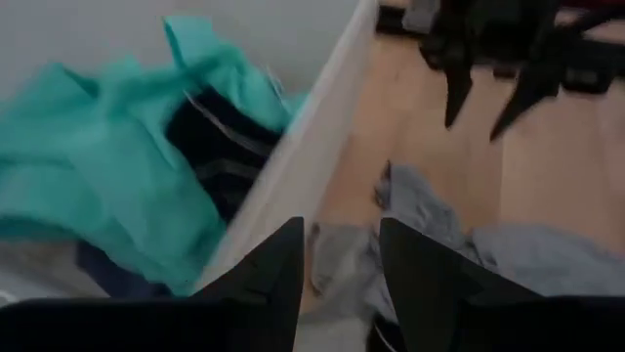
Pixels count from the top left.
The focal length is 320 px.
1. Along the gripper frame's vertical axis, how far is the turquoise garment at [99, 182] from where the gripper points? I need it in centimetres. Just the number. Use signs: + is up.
-3.0
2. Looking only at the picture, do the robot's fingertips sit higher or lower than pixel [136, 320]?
Higher
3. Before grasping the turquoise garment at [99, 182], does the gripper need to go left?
Yes
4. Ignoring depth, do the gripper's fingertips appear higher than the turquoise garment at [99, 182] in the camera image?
No
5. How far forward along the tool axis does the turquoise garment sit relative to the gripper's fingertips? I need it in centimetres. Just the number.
13.1
